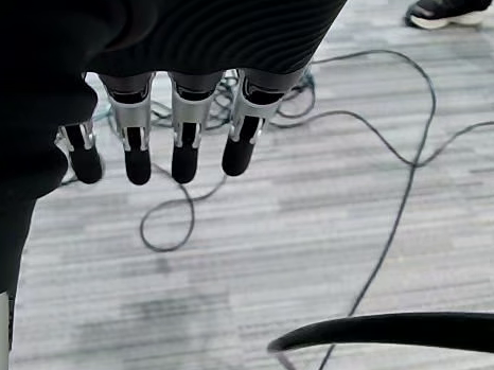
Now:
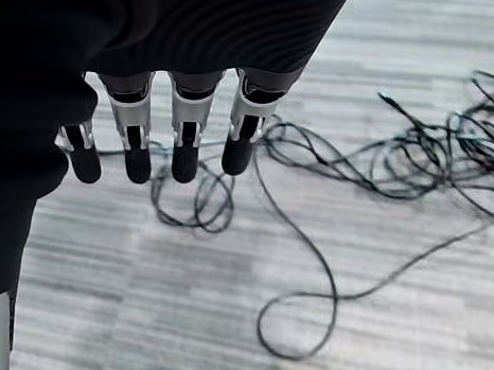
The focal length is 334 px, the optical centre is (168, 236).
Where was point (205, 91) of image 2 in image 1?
on the gripper
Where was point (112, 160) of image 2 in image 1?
out of view
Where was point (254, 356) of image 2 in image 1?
[145, 257]
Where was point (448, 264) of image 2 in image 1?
[257, 163]
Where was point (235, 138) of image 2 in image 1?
on the gripper
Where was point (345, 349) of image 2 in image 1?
[204, 232]
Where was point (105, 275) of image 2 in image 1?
hidden
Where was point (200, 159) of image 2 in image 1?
hidden
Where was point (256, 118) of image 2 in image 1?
on the gripper
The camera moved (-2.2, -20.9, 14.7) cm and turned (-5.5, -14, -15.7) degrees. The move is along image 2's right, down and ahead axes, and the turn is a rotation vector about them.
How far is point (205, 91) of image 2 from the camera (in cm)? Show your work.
Match in image 1: it moves with the camera, so can't triangulate
Estimated depth ≈ 14.7 cm
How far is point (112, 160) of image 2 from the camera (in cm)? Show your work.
Match in image 1: out of view, so can't triangulate
Estimated depth ≈ 74.1 cm
